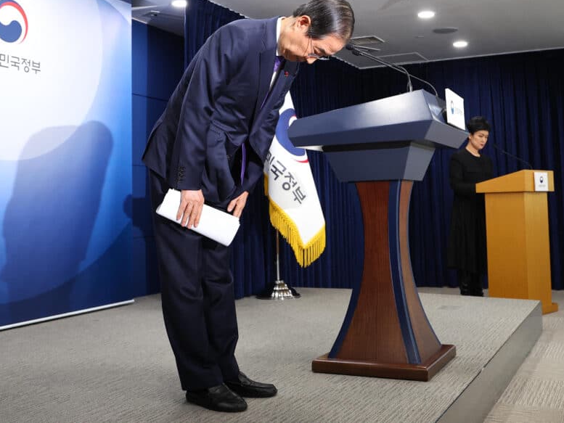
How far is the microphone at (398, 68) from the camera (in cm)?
239.4
